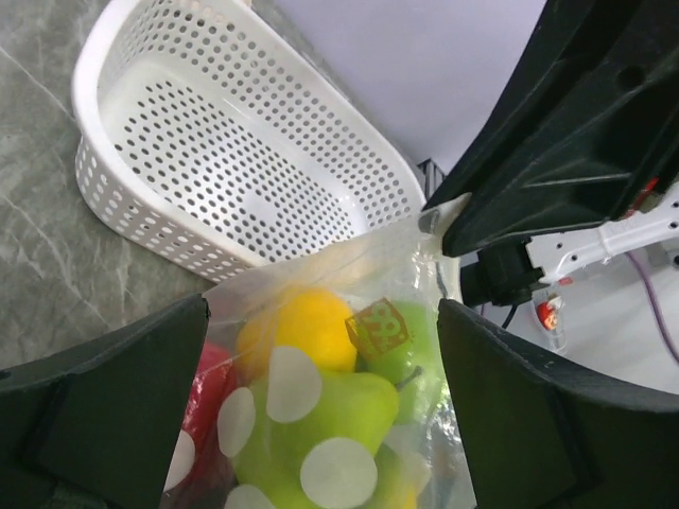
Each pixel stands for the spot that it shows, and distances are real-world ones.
**Please determine how far apart the point at column 368, row 414 and the point at column 518, row 402 are. Use a full sentence.**
Measured point to point, the point at column 368, row 414 and the point at column 518, row 402 are 3.7 inches apart.

**Which of these is closer to the viewer: the point at column 477, row 128 or the point at column 58, row 354? Use a full sentence.**
Of the point at column 477, row 128 and the point at column 58, row 354, the one in front from the camera's view is the point at column 58, row 354.

**Can you see whether the point at column 153, row 146 or the point at column 495, row 140 is farther from the camera? Use a full sentence.**
Between the point at column 495, row 140 and the point at column 153, row 146, the one that lies farther from the camera is the point at column 153, row 146.

**Could you check which is nearer to the camera, the point at column 199, row 216 or the point at column 368, row 414? Use a full sentence.**
From the camera's viewpoint, the closer of the point at column 199, row 216 and the point at column 368, row 414 is the point at column 368, row 414.

**Determine whether the point at column 518, row 402 is located at a distance greater than 7 inches from the camera. Return a boolean.**
false

**Distance from the point at column 153, row 146 to the point at column 477, row 128? Use a full sentence.**
The point at column 477, row 128 and the point at column 153, row 146 are 23.1 inches apart.

